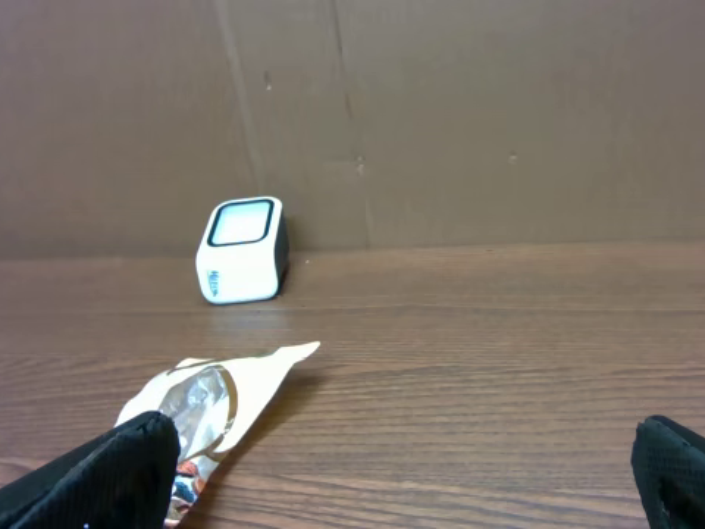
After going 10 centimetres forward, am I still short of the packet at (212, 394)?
Yep

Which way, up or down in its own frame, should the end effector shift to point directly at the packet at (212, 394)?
Down

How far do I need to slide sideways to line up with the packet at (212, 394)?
5.5 inches to the left

